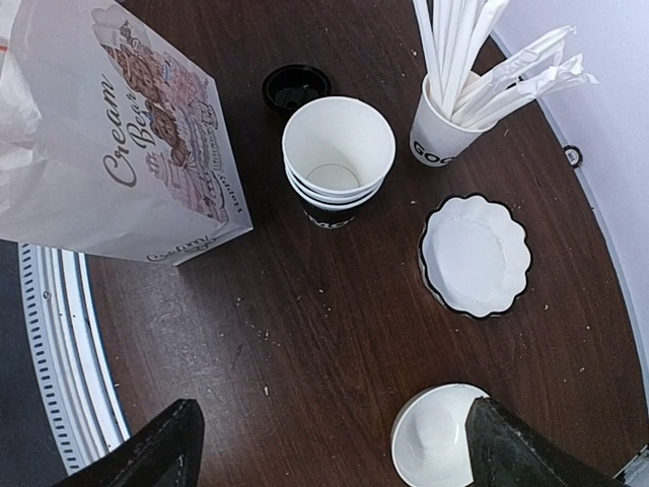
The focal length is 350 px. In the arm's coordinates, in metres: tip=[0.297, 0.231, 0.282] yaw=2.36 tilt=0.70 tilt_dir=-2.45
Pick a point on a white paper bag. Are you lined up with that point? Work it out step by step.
White paper bag: at (127, 192)
Where the gripper would land if it went straight down: (314, 362)
Gap right in the image ~ -0.117 m
Gap up in the image ~ 0.108 m
Image right, in the arm's axes = (cos(yaw), sin(yaw)) = (cos(2.36), sin(2.36)) = (-0.710, 0.704)
Image up, in the arm's axes = (-sin(yaw), cos(yaw)) = (-0.704, -0.710)
Move = gap right * image right + gap up * image up = -0.117 * (-0.710, 0.704) + 0.108 * (-0.704, -0.710) = (0.007, -0.159) m
Target = tip + move = (0.297, 0.231) + (0.007, -0.159) = (0.304, 0.072) m
Length of the move = sqrt(0.007**2 + (-0.159)**2) = 0.159 m
Lined up (within 0.02 m)? 0.159 >= 0.02, so no
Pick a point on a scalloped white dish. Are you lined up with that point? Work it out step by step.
Scalloped white dish: at (474, 253)
Where the gripper would land if it went straight down: (314, 362)
Gap right in the image ~ 0.189 m
Gap up in the image ~ 0.115 m
Image right, in the arm's axes = (cos(yaw), sin(yaw)) = (cos(2.36), sin(2.36)) = (-0.710, 0.704)
Image up, in the arm's axes = (-sin(yaw), cos(yaw)) = (-0.704, -0.710)
Move = gap right * image right + gap up * image up = 0.189 * (-0.710, 0.704) + 0.115 * (-0.704, -0.710) = (-0.215, 0.051) m
Target = tip + move = (0.297, 0.231) + (-0.215, 0.051) = (0.082, 0.282) m
Length of the move = sqrt((-0.215)**2 + 0.051**2) = 0.221 m
Lined up (within 0.02 m)? 0.221 >= 0.02, so no
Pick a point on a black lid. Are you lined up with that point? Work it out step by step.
Black lid: at (291, 85)
Where the gripper would land if it went straight down: (314, 362)
Gap right in the image ~ -0.030 m
Gap up in the image ~ 0.349 m
Image right, in the arm's axes = (cos(yaw), sin(yaw)) = (cos(2.36), sin(2.36)) = (-0.710, 0.704)
Image up, in the arm's axes = (-sin(yaw), cos(yaw)) = (-0.704, -0.710)
Move = gap right * image right + gap up * image up = -0.030 * (-0.710, 0.704) + 0.349 * (-0.704, -0.710) = (-0.224, -0.269) m
Target = tip + move = (0.297, 0.231) + (-0.224, -0.269) = (0.073, -0.038) m
Length of the move = sqrt((-0.224)**2 + (-0.269)**2) = 0.350 m
Lined up (within 0.02 m)? 0.350 >= 0.02, so no
